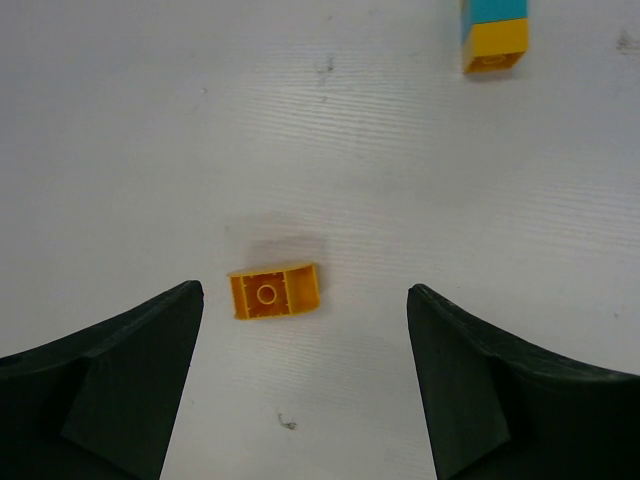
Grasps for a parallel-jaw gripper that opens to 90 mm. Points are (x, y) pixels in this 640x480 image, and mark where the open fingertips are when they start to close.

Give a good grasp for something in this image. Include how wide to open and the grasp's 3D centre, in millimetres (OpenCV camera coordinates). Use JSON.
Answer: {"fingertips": [[273, 249], [285, 321]], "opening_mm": 54, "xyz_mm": [-26, 29, 286]}

